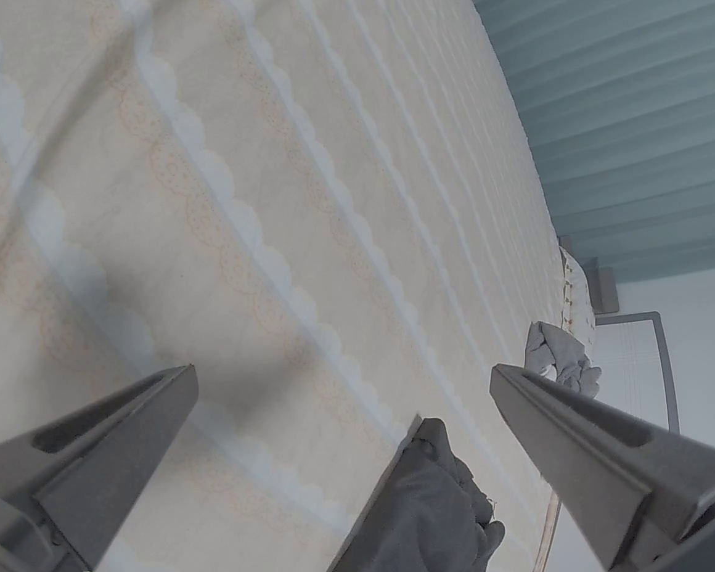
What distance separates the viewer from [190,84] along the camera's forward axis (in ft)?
0.412

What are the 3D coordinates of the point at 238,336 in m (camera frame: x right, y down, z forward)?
(-0.057, 0.025, 0.150)

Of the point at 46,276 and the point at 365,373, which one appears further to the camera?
the point at 365,373

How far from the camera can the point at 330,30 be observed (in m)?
0.208

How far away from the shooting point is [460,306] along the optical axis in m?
0.356

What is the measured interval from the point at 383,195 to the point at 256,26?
6.14 inches

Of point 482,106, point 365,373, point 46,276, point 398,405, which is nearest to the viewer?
point 46,276

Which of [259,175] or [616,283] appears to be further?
[616,283]

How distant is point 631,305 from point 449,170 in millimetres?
1739

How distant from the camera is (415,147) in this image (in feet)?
0.981

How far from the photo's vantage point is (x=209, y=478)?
5.25 inches

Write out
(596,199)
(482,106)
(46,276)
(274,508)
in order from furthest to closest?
1. (596,199)
2. (482,106)
3. (274,508)
4. (46,276)

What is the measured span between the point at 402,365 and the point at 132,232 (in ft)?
0.692

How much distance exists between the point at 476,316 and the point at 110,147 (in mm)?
393

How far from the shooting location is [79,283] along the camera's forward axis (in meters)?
0.096

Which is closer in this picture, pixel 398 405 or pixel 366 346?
pixel 366 346

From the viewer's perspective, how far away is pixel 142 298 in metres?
0.115

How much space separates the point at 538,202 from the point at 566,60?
0.746m

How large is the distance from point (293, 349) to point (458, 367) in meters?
0.228

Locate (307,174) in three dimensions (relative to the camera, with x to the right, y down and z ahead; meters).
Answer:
(-0.031, -0.068, 0.188)

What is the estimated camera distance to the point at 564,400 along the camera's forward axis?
0.069 meters

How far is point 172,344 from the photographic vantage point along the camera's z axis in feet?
0.411

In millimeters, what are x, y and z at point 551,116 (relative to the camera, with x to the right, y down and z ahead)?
(931, -746, 1228)
